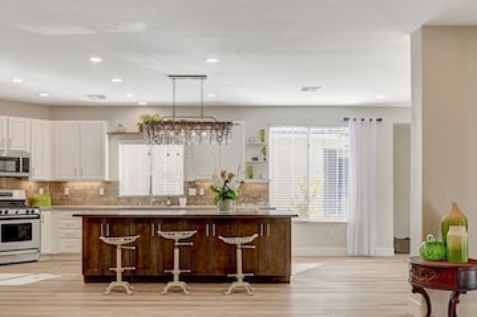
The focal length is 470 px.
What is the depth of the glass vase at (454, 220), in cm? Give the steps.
Opposite edges: (440, 234), (466, 217)
True size: about 27.6 cm
Size in the image = sqrt((466 - 440)^2 + (234 - 217)^2) = 31 px
Distance from the camera = focal length * true size / size in the image = 470 * 27.6 / 31 = 418.5 cm
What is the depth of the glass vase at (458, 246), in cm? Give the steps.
Opposite edges: (457, 225), (457, 263)
True size: about 32.9 cm
Size in the image = 263 - 225 = 38 px
Distance from the camera = focal length * true size / size in the image = 470 * 32.9 / 38 = 406.9 cm
